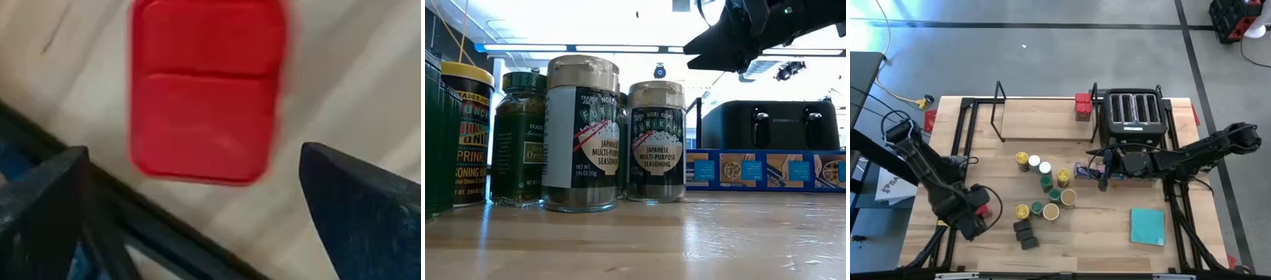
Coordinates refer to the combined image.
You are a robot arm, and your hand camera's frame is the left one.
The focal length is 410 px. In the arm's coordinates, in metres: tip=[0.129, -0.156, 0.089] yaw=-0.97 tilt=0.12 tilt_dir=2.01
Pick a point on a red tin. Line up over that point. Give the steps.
Red tin: pixel (206, 81)
Where the gripper would land: (192, 121)
Gap right in the image ≈ 0.004 m
Gap up in the image ≈ 0.014 m
Image right, in the arm's axes = (cos(yaw), sin(yaw)) = (cos(-0.97), sin(-0.97)) = (0.565, -0.825)
Image up, in the arm's axes = (-sin(yaw), cos(yaw)) = (0.825, 0.565)
Move = gap right × image right + gap up × image up = 0.004 × (0.565, -0.825) + 0.014 × (0.825, 0.565) = (0.014, 0.005) m
Target = tip + move = (0.129, -0.156) + (0.014, 0.005) = (0.143, -0.151) m
Distance to move = √(0.014² + 0.005²) = 0.015 m
Lined up before moving (within 0.02 m)? 0.015 < 0.02, so yes
